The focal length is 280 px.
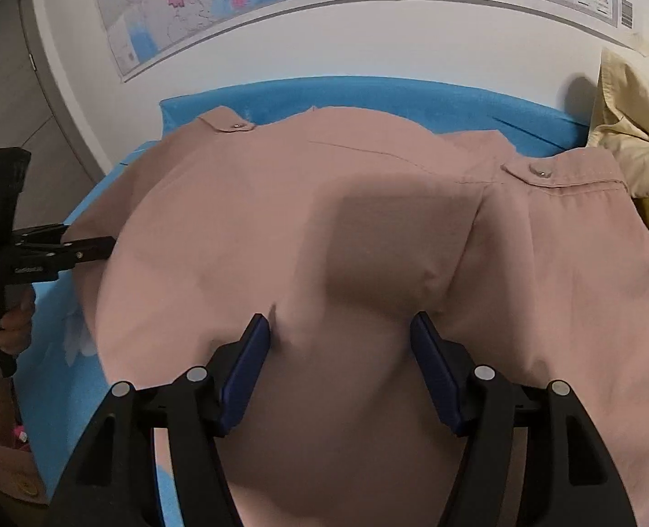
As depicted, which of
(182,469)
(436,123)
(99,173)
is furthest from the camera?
(99,173)

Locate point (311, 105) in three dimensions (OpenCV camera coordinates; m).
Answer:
(-0.017, -0.181, 0.289)

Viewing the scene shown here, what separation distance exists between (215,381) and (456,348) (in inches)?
2.98

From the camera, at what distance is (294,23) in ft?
0.708

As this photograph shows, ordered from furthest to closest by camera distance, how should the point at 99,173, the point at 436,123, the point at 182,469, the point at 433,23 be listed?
1. the point at 99,173
2. the point at 436,123
3. the point at 433,23
4. the point at 182,469

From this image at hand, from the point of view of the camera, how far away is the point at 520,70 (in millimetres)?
155

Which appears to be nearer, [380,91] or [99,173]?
[380,91]

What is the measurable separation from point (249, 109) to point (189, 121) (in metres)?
0.167

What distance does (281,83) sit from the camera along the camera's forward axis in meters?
0.289

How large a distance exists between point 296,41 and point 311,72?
43mm

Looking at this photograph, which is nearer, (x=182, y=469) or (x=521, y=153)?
(x=182, y=469)

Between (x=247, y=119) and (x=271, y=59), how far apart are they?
102 millimetres

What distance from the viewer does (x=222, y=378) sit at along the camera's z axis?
0.240ft

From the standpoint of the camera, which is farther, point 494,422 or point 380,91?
point 380,91

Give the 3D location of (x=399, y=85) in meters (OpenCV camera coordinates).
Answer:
(0.071, -0.171, 0.226)

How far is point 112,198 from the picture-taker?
0.727 feet

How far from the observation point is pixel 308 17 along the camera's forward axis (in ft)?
0.667

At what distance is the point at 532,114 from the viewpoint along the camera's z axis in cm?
17.3

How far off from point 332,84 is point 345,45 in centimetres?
4.8

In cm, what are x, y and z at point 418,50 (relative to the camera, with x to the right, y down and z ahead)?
(8.5, -19.4, 19.4)

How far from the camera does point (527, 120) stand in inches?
7.12

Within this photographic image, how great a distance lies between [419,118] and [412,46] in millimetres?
75

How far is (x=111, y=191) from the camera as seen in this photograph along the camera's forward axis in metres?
0.222
